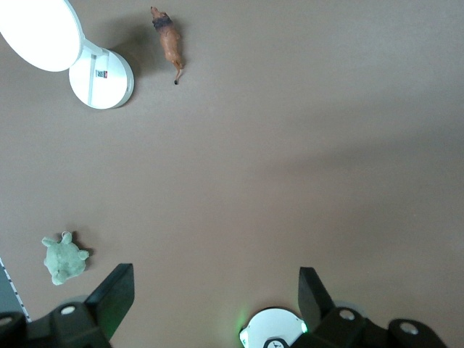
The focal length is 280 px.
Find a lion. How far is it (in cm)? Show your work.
Location: (167, 40)
Opposite edges: (162, 46), (180, 39)
Size in pixels = √((180 − 162)² + (46 − 39)²) = 19 px
Physical size ≈ 3.8 cm
Depth = focal length × physical size ÷ size in pixels = 280 × 3.8 ÷ 19 = 56.0 cm
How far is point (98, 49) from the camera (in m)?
0.521
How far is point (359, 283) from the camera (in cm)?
70.0
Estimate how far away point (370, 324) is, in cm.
10.6
